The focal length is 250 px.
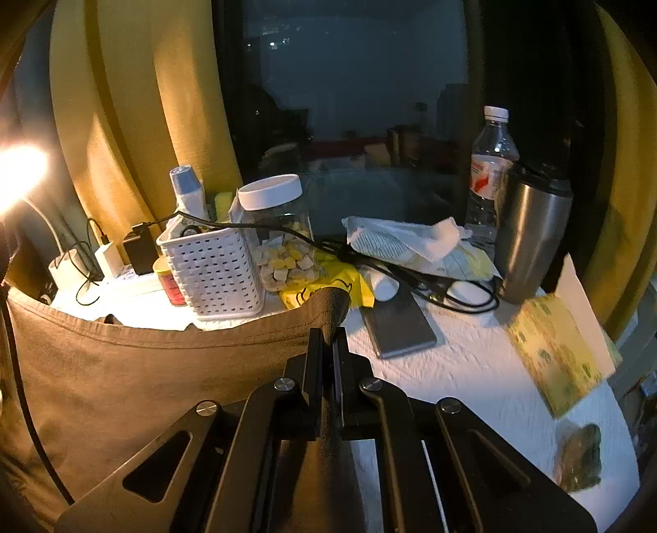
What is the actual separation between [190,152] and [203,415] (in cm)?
28.3

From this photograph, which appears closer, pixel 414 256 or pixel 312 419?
pixel 312 419

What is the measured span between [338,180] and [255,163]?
164 mm

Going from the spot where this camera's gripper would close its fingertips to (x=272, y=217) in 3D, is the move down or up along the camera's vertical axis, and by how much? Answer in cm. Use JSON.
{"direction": "up", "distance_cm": 8.3}

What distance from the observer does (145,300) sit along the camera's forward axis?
32.2 centimetres

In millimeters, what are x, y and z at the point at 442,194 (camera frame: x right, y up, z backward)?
(264, 165, -512)

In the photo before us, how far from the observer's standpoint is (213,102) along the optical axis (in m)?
0.21

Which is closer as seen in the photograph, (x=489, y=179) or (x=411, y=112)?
(x=489, y=179)

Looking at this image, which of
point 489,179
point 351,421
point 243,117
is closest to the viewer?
point 351,421

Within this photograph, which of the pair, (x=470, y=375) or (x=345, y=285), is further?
(x=345, y=285)

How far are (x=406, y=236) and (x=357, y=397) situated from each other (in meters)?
0.21

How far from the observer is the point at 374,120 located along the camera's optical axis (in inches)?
16.24

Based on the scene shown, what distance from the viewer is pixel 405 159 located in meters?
0.47

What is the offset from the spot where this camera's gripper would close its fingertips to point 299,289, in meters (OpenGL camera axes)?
(-0.027, 0.014, -0.133)

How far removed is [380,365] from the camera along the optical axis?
0.22 m

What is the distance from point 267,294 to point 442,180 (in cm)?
43.9

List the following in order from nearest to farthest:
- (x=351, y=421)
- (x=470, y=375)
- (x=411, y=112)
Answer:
(x=351, y=421)
(x=470, y=375)
(x=411, y=112)

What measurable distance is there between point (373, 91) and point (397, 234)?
31.2 cm

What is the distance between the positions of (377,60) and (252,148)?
28.9 cm

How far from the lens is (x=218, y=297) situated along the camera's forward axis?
0.27 m

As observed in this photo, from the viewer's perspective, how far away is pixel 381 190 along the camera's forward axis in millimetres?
502

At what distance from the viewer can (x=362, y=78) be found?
35.9 centimetres

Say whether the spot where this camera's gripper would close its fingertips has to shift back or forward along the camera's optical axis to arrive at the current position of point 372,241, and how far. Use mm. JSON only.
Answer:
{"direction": "forward", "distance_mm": 106}

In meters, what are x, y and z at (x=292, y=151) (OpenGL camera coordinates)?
(-0.060, 0.214, -0.430)

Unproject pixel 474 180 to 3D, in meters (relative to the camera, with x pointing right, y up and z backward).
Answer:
(0.199, 0.116, -0.281)

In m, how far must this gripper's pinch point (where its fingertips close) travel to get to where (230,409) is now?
0.07

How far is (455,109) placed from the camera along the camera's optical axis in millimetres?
403
